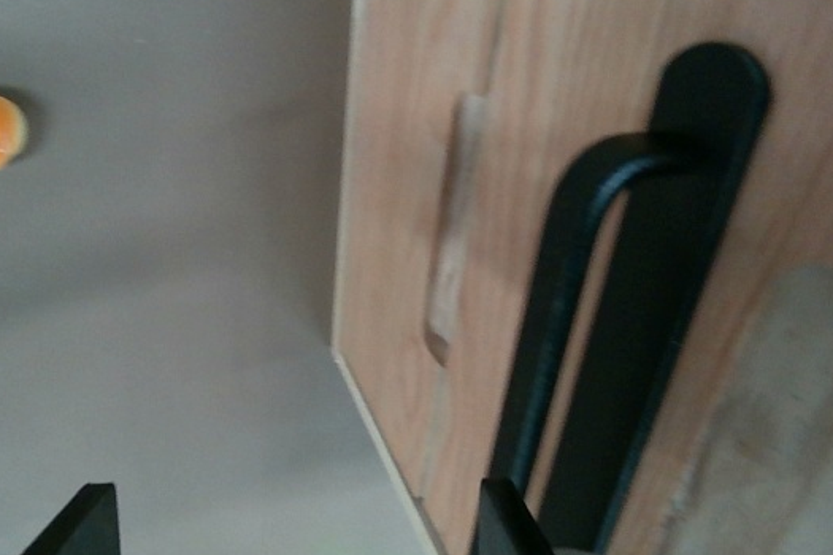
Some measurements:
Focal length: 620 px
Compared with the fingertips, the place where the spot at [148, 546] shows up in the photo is lower.
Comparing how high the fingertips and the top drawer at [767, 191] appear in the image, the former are lower.
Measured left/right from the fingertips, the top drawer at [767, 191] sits 4 inches to the right.
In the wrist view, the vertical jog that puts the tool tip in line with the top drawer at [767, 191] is 3 inches up.
